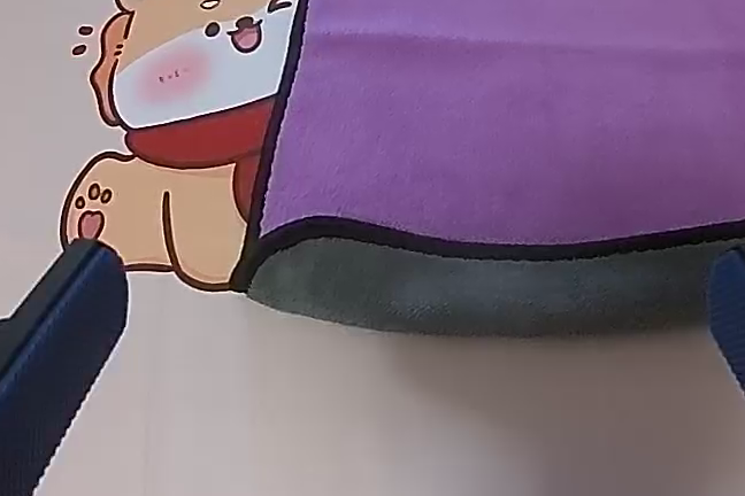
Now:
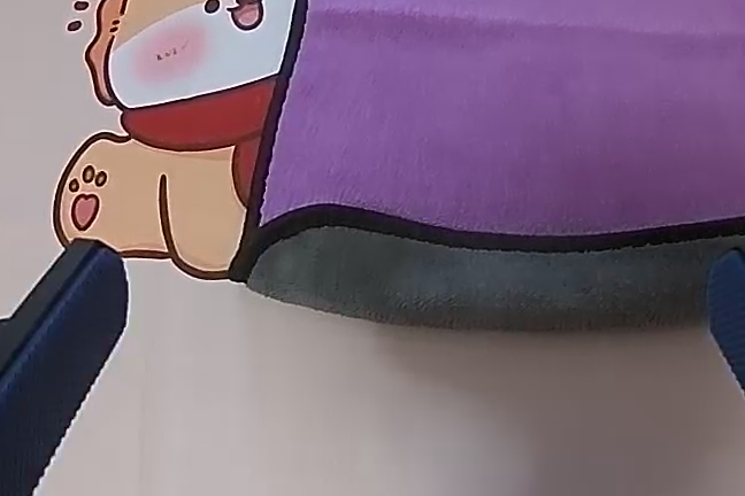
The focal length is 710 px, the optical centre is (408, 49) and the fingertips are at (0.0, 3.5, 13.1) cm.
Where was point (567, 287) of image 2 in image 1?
[557, 294]
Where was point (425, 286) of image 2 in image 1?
[420, 294]
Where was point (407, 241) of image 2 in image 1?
[402, 252]
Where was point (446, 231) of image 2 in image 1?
[440, 242]
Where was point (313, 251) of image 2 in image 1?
[311, 262]
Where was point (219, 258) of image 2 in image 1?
[220, 271]
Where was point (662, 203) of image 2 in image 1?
[650, 212]
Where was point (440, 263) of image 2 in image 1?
[435, 272]
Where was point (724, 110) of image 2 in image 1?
[709, 123]
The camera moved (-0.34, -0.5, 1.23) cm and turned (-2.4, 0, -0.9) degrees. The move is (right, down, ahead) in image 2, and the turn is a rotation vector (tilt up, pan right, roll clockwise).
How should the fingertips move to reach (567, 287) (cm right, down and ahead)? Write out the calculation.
In image 1: (557, 294)
Lens distortion: too large to triangulate
Depth ≈ 28.1 cm
Right of the camera ≈ 6.7 cm
Down from the camera ≈ 10.0 cm
From the fingertips = (right, down, depth) - fingertips = (6.7, 10.0, 28.1) - (0.0, 3.5, 13.1) = (6.7, 6.5, 15.0) cm
If I closed now, would that point be between the fingertips? no
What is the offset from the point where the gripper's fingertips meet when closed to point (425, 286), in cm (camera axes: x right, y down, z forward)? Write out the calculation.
In image 1: (420, 294)
Lens distortion: too large to triangulate
Depth ≈ 28.1 cm
Right of the camera ≈ 0.7 cm
Down from the camera ≈ 9.8 cm
From the fingertips = (right, down, depth) - fingertips = (0.7, 9.8, 28.1) - (0.0, 3.5, 13.1) = (0.7, 6.3, 15.0) cm
If I closed now, would that point be between the fingertips? no
